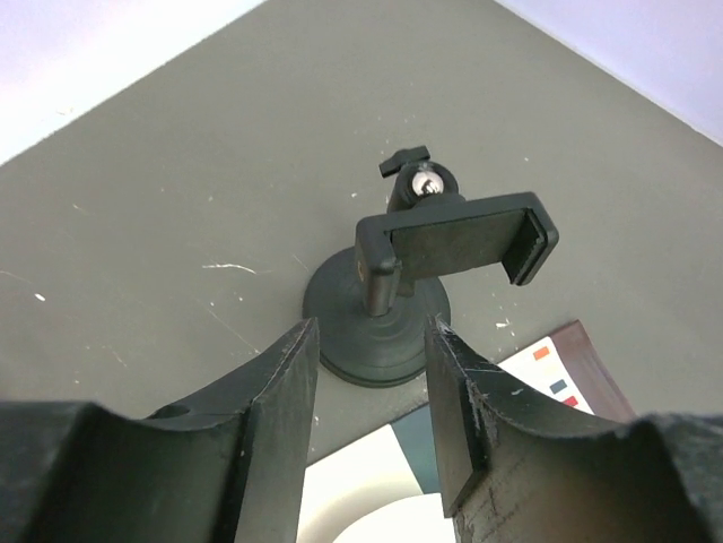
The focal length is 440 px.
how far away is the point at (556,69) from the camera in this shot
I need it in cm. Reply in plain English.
The depth of the point at (556,69) is 47.6 centimeters.
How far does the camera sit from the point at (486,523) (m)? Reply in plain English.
The point at (486,523) lies at roughly 0.075 meters from the camera.
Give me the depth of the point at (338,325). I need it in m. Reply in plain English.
From the viewpoint of this photo, the point at (338,325) is 0.325 meters away.
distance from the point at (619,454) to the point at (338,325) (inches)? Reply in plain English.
The real-world distance between the point at (619,454) and the point at (338,325) is approximately 11.5 inches.
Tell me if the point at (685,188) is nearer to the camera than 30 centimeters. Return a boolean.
false
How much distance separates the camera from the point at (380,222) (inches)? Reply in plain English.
Measured from the camera, the point at (380,222) is 6.3 inches away.
